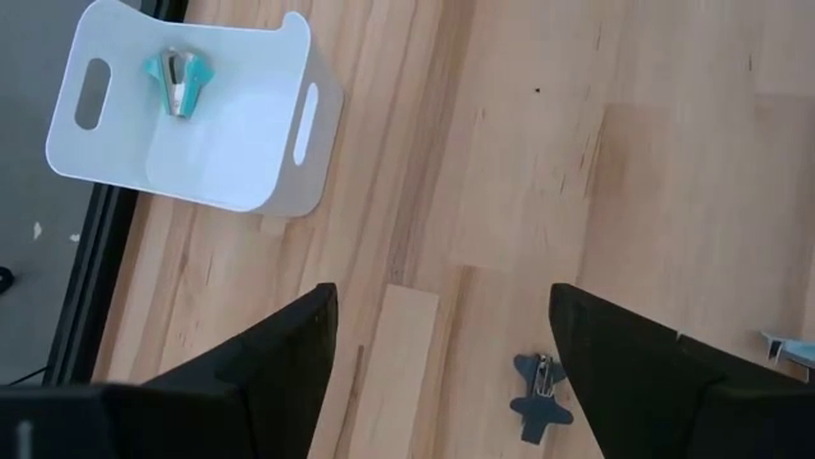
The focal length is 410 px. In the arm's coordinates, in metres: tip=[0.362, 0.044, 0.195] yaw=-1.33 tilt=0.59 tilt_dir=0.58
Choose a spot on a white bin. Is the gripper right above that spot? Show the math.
White bin: pixel (238, 158)
Spot straight below the gripper: (485, 313)
Error right in the image ≈ -0.207 m
Error up in the image ≈ 0.133 m
Image right, in the arm's axes = (cos(yaw), sin(yaw)) = (cos(-1.33), sin(-1.33)) = (0.238, -0.971)
Image up, in the arm's axes = (-sin(yaw), cos(yaw)) = (0.971, 0.238)
Move = error right · image right + error up · image up = -0.207 · (0.238, -0.971) + 0.133 · (0.971, 0.238) = (0.080, 0.233) m
New position = tip + move = (0.362, 0.044) + (0.080, 0.233) = (0.442, 0.277) m
Length of the move = √(0.080² + 0.233²) = 0.246 m
Lined up (within 0.02 m)? 0.246 ≥ 0.02, so no
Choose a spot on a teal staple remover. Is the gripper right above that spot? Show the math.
Teal staple remover: pixel (182, 72)
Spot straight below the gripper: (485, 313)
Error right in the image ≈ -0.251 m
Error up in the image ≈ 0.208 m
Image right, in the arm's axes = (cos(yaw), sin(yaw)) = (cos(-1.33), sin(-1.33)) = (0.238, -0.971)
Image up, in the arm's axes = (-sin(yaw), cos(yaw)) = (0.971, 0.238)
Move = error right · image right + error up · image up = -0.251 · (0.238, -0.971) + 0.208 · (0.971, 0.238) = (0.142, 0.293) m
New position = tip + move = (0.362, 0.044) + (0.142, 0.293) = (0.504, 0.337) m
Length of the move = √(0.142² + 0.293²) = 0.326 m
Lined up (within 0.02 m)? 0.326 ≥ 0.02, so no
